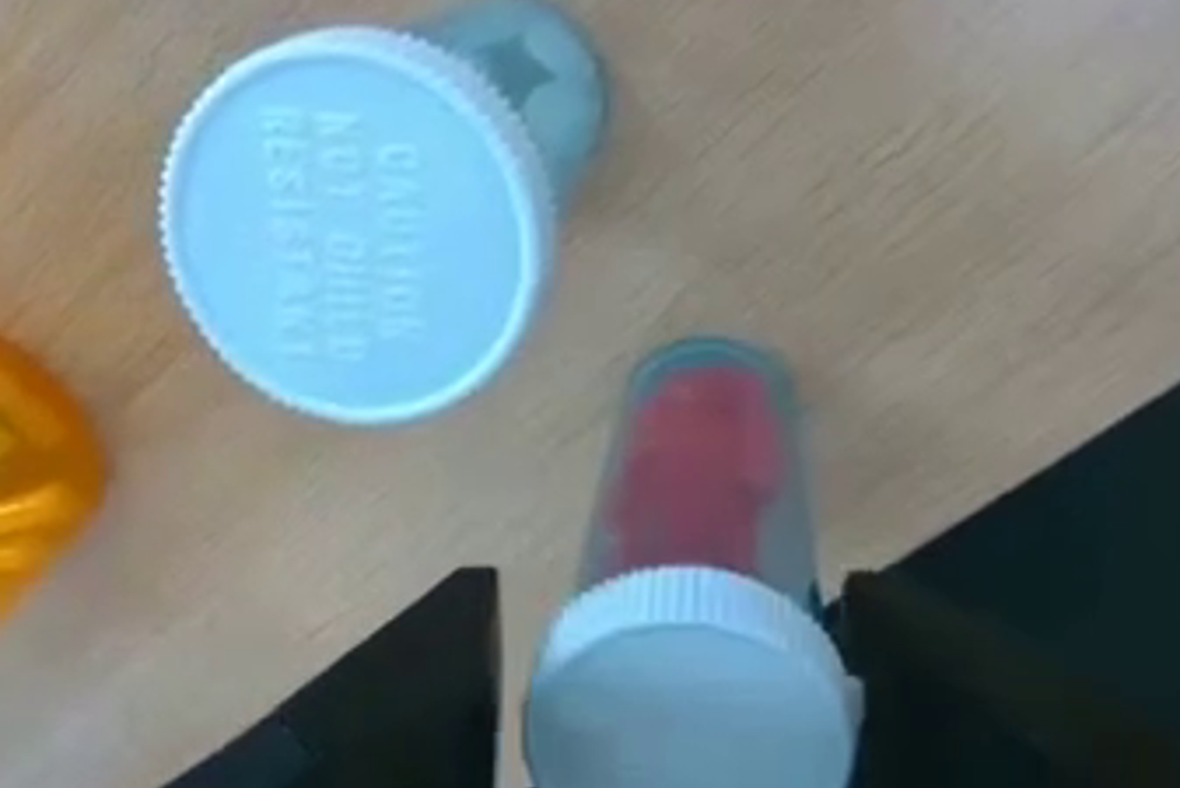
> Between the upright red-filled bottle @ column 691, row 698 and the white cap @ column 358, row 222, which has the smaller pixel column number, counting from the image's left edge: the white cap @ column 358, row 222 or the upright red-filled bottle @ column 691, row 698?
the white cap
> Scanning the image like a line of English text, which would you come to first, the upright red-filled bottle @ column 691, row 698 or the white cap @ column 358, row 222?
the white cap
